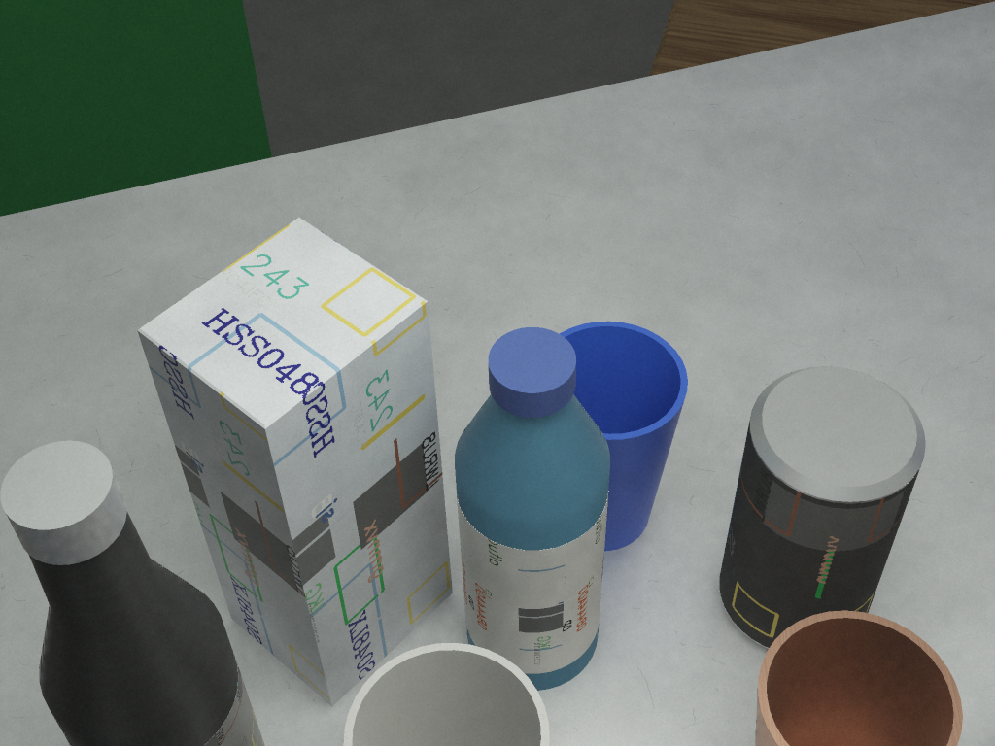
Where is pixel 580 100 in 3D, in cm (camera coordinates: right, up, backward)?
(5.2, 16.9, -84.0)

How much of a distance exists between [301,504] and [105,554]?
0.104 meters

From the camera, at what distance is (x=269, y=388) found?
17.34 inches

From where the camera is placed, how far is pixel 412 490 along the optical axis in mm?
529

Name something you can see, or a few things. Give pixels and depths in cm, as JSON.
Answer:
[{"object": "box", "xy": [310, 450], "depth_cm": 45.7}, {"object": "can", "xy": [817, 498], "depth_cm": 49.7}]

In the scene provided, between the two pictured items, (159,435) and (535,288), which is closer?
(159,435)

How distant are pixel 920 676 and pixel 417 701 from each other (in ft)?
0.607

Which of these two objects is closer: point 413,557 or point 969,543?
point 413,557

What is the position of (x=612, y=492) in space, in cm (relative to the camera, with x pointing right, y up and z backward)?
(4.9, -5.1, -57.9)

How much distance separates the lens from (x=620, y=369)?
1.971 ft

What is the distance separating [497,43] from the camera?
2254mm

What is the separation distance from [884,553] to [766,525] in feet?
0.170

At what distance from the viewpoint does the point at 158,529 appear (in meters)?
0.636

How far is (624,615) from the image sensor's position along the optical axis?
601 mm

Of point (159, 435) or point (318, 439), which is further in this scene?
point (159, 435)

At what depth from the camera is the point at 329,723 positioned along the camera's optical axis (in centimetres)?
57.0

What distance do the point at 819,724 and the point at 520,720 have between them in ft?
0.396

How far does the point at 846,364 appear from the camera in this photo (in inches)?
27.33
